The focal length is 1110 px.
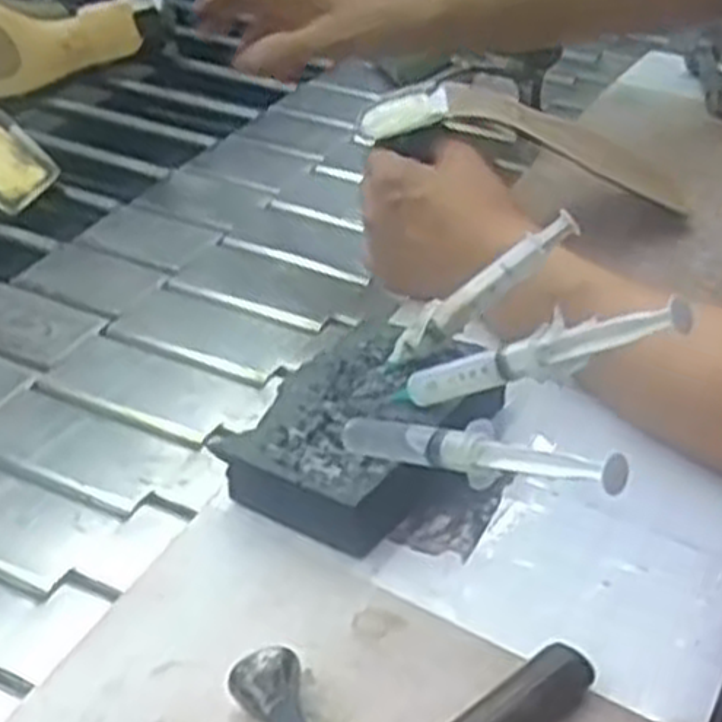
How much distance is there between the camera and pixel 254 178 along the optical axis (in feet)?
3.004

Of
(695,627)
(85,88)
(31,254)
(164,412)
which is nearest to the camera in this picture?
(695,627)

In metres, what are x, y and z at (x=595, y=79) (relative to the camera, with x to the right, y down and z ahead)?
(0.237, -0.282, 1.118)

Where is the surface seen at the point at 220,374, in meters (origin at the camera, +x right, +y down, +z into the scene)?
(-0.087, 0.009, 0.709)

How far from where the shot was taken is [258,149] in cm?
96.4

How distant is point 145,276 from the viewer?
2.650ft

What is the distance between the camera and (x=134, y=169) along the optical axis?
948 mm

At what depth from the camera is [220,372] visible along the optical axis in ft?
2.327

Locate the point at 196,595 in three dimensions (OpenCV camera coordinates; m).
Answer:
(-0.071, 0.102, 0.483)

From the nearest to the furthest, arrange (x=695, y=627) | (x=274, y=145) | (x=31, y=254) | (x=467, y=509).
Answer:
(x=695, y=627) < (x=467, y=509) < (x=31, y=254) < (x=274, y=145)

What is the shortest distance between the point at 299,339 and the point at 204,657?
31.8cm

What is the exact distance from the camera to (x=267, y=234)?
851mm

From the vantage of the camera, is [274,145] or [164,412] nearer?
[164,412]

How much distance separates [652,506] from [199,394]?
0.301 m

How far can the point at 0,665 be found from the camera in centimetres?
53.3

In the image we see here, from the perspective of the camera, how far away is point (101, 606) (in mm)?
562

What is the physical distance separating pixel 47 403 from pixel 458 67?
1.546ft

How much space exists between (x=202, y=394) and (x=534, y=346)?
0.283 meters

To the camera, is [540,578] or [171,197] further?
[171,197]

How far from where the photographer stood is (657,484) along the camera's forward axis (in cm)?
52.6

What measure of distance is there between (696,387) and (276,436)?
0.649ft

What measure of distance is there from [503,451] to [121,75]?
2.578ft
